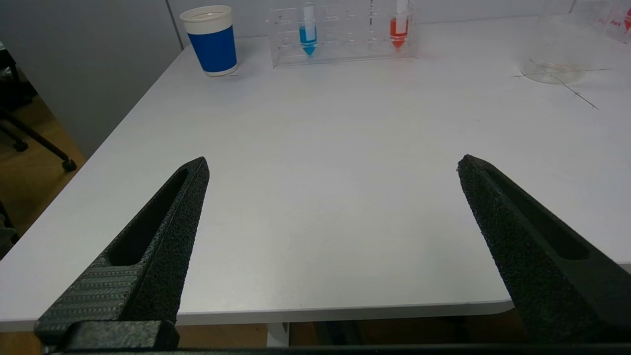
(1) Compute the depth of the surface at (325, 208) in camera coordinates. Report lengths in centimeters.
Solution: ~28.6 cm
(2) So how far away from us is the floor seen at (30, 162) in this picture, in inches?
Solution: ~68.8 in
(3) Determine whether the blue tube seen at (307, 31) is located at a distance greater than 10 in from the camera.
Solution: yes
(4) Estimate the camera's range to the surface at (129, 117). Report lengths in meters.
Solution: ~0.446 m
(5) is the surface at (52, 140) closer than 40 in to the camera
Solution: no
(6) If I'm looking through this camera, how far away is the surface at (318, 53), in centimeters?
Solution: ~54.4 cm
